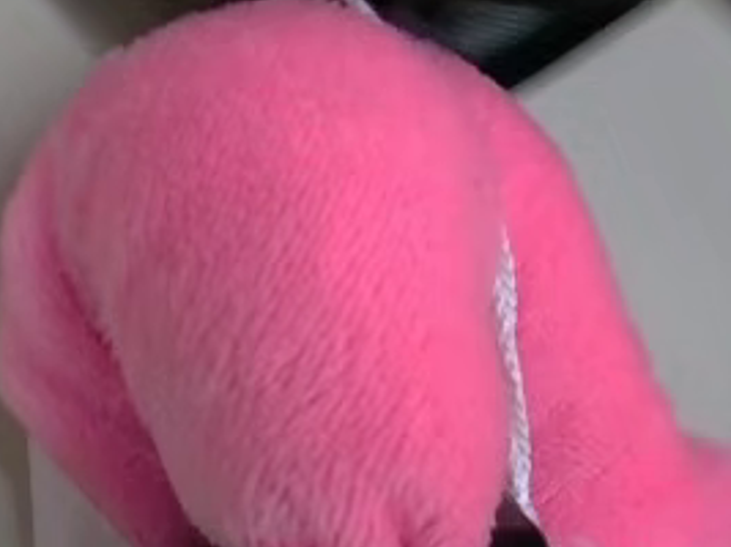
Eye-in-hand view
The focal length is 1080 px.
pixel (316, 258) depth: 73 millimetres
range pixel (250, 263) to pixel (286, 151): 9 millimetres
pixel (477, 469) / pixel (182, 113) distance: 33 millimetres
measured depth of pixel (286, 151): 76 millimetres
